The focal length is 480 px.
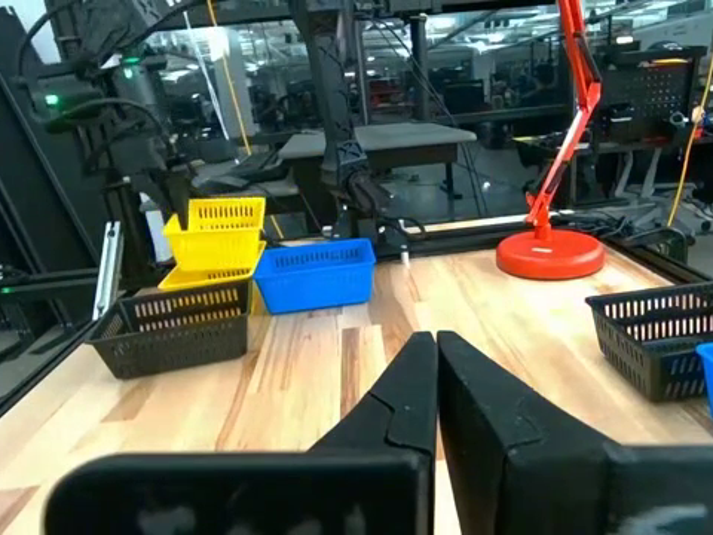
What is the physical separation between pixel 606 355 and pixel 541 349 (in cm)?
6.0

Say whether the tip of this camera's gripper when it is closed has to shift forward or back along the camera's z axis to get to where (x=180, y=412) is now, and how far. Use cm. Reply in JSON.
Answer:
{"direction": "forward", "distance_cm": 32.9}

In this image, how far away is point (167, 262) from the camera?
2.687 feet

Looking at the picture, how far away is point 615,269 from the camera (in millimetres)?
621

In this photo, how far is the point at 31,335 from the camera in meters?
2.833

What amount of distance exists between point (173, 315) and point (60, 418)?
0.491 ft

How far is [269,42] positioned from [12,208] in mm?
1740

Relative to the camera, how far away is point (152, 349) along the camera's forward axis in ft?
1.610

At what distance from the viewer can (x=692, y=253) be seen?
2.998 metres

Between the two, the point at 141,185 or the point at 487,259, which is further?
the point at 487,259

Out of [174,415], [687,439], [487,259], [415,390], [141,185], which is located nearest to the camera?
[415,390]

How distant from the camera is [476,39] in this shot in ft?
9.980

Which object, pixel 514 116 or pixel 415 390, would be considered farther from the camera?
pixel 514 116

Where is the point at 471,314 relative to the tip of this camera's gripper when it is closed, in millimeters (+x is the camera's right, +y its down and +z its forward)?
(115, 35, 443)

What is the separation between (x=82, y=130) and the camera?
56.0 cm

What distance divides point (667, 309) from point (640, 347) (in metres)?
0.100

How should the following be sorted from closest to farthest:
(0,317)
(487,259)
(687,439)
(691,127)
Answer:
(687,439) → (487,259) → (691,127) → (0,317)

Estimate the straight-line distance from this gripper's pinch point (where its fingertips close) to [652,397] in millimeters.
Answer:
345

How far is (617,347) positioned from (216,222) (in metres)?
0.469

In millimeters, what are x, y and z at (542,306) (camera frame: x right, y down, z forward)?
(218, 46, 550)

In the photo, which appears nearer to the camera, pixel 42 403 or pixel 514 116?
pixel 42 403

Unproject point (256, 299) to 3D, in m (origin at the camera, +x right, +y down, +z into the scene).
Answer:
(-0.124, 0.040, 0.623)

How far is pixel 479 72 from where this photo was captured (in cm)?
311.4

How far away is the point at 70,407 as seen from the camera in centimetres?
46.3

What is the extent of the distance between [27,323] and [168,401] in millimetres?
2908

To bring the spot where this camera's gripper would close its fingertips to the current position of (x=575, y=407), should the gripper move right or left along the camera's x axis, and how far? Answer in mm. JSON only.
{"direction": "right", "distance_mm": 157}

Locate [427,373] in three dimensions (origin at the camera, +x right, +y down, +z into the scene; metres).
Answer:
(0.012, 0.018, 0.081)
